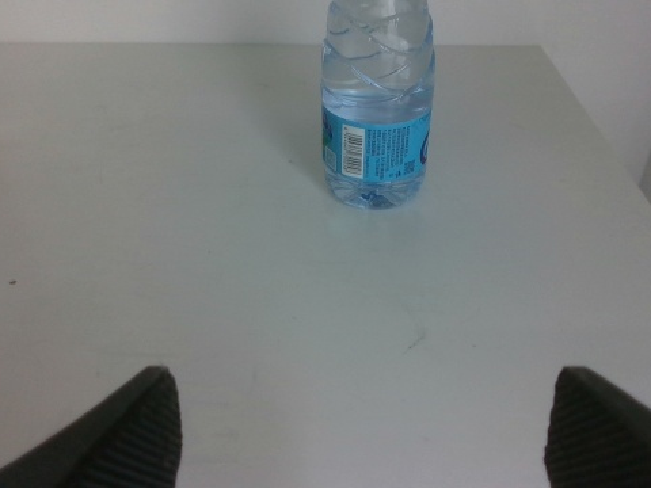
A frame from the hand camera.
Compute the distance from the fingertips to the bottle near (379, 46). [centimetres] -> About 24.1 centimeters
